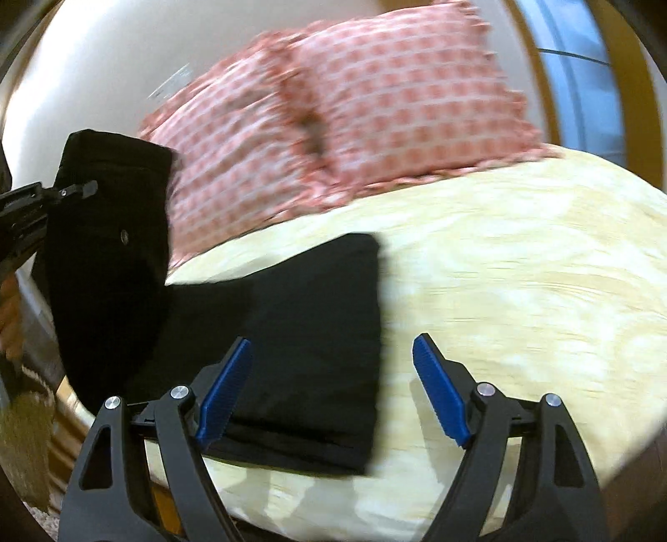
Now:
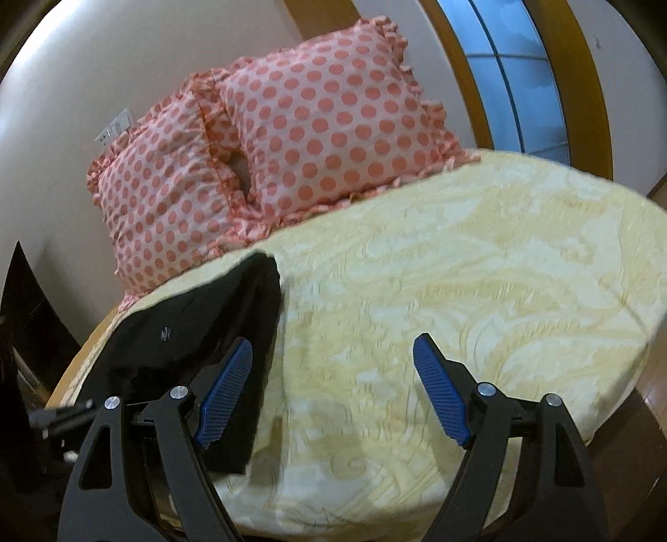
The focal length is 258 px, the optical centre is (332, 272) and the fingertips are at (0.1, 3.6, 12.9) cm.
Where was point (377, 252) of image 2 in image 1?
[484, 234]
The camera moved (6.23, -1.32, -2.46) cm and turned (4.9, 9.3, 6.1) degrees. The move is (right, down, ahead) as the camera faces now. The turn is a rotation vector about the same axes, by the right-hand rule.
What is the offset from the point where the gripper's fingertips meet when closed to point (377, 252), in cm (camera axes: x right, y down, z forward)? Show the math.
Same point in image 1: (484, 234)
Lens distortion: too large to triangulate
Estimated depth ≈ 26.6 cm
Right of the camera = (x - centre x) · depth / focal length = (377 - 332) · 26.6 / 258 = 4.6 cm
Down from the camera = (y - centre y) · depth / focal length = (252 - 272) · 26.6 / 258 = -2.1 cm
From the fingertips = (right, down, depth) - fingertips = (4.6, -2.1, 26.6) - (0.1, 3.6, 12.9) = (4.5, -5.7, 13.7) cm
Between the fingers? no
